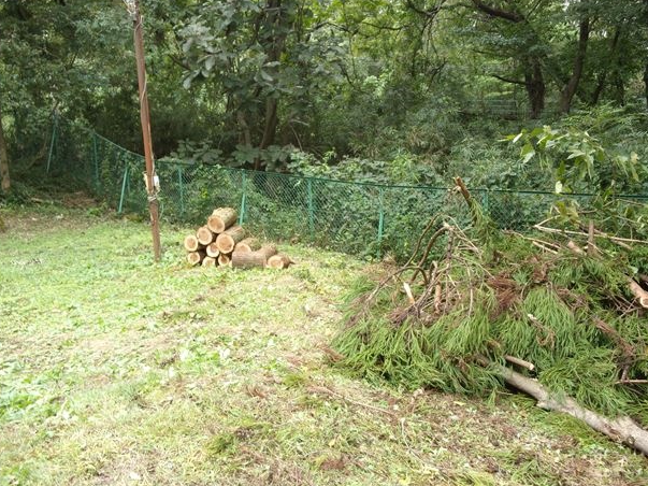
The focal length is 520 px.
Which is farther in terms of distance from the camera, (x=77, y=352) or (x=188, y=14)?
(x=188, y=14)

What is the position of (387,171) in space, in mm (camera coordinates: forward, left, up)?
(8484, -1045, 1176)

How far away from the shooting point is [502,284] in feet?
13.6

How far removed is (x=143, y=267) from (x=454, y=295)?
4706 millimetres

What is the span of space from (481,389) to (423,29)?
10.9 m

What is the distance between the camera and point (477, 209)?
4348 mm

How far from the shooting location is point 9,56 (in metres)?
10.1

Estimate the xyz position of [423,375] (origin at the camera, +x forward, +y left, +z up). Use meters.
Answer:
(3.80, -0.74, -0.98)

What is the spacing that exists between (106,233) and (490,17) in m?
10.0

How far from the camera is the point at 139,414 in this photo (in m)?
3.34

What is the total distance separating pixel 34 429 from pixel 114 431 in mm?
537

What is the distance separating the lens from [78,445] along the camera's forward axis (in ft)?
9.93

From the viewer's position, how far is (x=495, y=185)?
7413mm

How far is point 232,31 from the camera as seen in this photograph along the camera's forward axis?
9.98 meters

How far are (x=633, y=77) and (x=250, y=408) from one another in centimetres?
1259

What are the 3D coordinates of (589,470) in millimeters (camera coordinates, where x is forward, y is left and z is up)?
(3052, -1583, -1355)

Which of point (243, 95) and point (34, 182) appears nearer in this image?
point (243, 95)

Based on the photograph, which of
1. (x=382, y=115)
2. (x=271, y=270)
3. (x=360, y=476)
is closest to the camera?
(x=360, y=476)

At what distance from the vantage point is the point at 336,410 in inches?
135

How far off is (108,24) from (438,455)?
971 centimetres

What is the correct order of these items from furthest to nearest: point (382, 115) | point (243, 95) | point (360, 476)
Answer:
point (382, 115) > point (243, 95) > point (360, 476)

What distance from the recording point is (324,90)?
1208cm

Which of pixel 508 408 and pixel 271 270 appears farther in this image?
pixel 271 270
